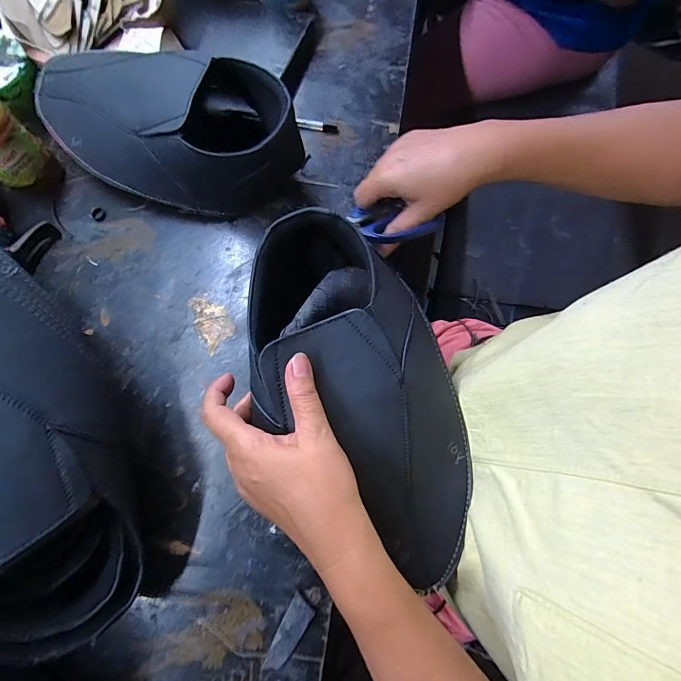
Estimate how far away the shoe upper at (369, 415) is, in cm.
30.9
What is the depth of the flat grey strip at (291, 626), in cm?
30.2
